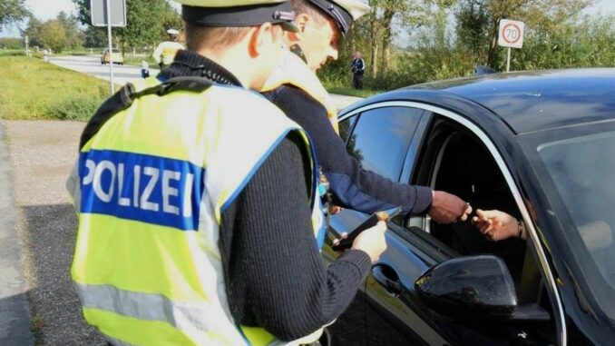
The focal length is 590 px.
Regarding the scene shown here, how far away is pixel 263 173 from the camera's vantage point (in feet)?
3.80

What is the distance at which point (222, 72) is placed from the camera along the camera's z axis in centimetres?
133

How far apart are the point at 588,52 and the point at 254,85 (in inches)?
817

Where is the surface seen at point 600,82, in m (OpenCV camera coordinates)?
(1.16, -0.36, 2.35)

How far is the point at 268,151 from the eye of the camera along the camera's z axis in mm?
1164

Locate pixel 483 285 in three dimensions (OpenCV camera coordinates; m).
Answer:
(0.47, 0.30, 1.58)

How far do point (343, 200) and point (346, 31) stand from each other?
2.11 ft

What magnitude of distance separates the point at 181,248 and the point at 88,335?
119 inches

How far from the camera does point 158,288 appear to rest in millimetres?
1256

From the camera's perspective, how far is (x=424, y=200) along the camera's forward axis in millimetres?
2193

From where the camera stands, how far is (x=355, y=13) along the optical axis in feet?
7.25

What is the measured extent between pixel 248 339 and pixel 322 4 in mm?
1240

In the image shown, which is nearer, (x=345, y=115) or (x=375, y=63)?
(x=345, y=115)

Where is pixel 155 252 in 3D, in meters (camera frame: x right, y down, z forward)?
(-0.31, 0.17, 1.23)

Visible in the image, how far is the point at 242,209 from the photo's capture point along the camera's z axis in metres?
1.16

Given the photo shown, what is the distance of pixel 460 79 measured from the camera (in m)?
2.87

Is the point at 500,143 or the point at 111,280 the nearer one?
the point at 111,280

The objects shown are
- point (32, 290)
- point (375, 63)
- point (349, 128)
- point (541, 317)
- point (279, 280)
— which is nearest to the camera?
point (279, 280)

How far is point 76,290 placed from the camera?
4.66 feet

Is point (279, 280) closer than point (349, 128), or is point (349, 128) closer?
point (279, 280)

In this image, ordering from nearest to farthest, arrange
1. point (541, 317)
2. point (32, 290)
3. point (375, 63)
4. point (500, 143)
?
point (541, 317) < point (500, 143) < point (32, 290) < point (375, 63)

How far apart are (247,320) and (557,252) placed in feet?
2.88

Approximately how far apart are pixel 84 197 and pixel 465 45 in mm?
22779
